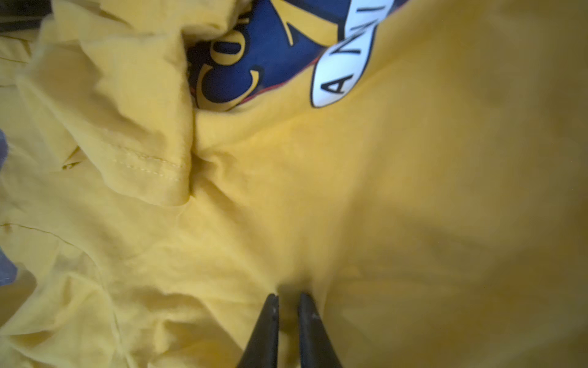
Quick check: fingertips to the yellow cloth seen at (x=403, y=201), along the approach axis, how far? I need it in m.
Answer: 0.011 m.
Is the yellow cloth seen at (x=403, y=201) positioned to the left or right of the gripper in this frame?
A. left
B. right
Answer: B. right
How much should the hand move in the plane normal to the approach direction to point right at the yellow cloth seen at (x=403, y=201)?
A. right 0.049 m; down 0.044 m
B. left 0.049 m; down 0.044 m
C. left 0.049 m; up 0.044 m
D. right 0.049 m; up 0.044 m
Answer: D. right 0.049 m; up 0.044 m
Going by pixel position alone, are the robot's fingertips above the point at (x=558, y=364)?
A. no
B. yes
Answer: B. yes
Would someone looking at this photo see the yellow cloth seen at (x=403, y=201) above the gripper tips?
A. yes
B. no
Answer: A. yes
